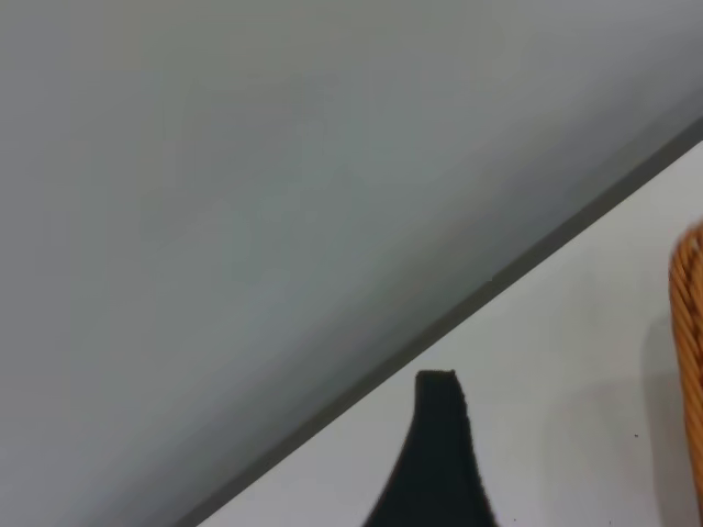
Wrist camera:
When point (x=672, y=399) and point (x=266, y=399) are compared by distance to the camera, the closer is point (x=672, y=399).
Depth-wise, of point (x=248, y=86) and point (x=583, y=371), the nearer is point (x=248, y=86).
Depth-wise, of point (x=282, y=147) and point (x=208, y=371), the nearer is point (x=282, y=147).
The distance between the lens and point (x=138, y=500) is 502 mm.
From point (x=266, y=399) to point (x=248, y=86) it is 256 mm.
